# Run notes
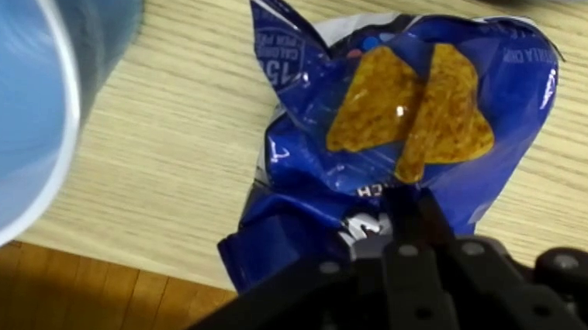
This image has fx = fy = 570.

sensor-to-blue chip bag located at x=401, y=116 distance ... 155 mm
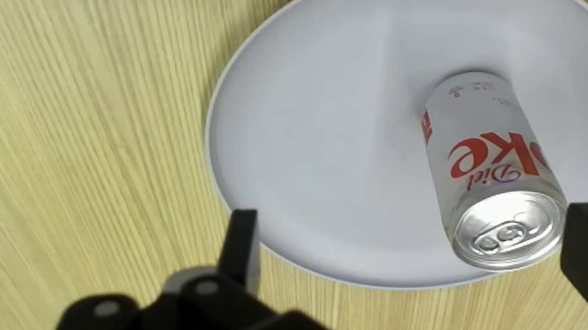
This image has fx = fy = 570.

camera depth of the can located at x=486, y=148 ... 268 mm
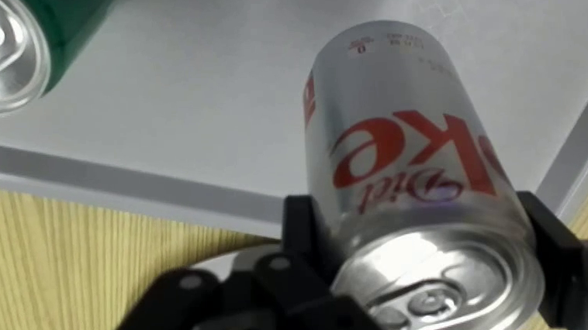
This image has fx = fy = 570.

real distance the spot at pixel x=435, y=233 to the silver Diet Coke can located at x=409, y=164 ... 20 mm
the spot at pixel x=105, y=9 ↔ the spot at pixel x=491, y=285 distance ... 177 mm
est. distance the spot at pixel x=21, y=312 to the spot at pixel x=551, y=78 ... 391 mm
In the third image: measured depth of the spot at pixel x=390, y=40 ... 184 mm
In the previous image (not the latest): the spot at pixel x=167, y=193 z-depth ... 417 mm
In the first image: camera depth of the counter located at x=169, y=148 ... 251 mm
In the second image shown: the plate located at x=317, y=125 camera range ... 361 mm
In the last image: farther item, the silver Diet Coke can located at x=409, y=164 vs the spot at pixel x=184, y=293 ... the silver Diet Coke can located at x=409, y=164
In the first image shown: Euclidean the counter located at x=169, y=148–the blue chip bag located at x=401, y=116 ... 128 mm
